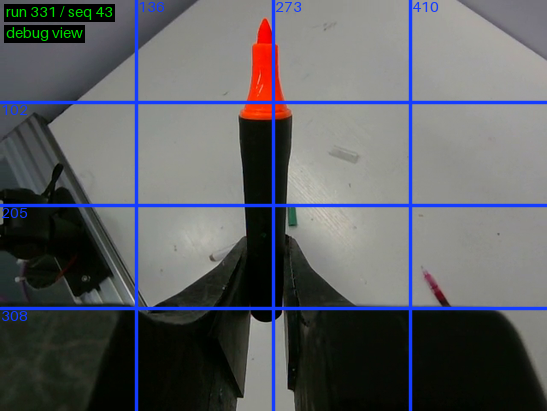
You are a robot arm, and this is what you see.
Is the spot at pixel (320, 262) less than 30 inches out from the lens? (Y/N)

Y

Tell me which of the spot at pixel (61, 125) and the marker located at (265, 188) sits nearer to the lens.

the marker located at (265, 188)

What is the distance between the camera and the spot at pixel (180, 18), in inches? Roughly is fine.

about 27 inches

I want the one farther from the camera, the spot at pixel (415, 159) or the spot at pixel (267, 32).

the spot at pixel (415, 159)

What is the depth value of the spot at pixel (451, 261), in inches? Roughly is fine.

about 18 inches

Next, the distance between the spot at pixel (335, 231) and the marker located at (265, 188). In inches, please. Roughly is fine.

about 16 inches

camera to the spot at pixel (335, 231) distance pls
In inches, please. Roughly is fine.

about 19 inches

